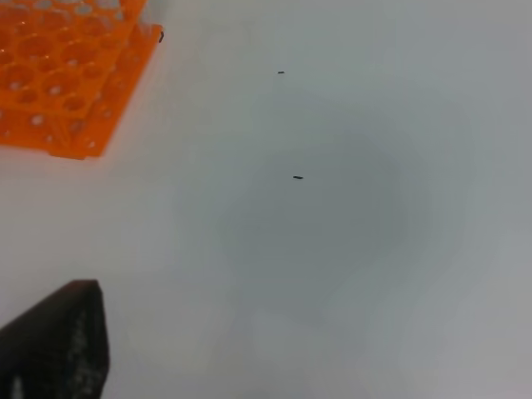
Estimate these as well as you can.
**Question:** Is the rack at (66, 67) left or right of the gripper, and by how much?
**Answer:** Best guess: 18.1 cm left.

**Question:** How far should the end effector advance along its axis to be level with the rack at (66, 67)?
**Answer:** About 33.6 cm along the axis.

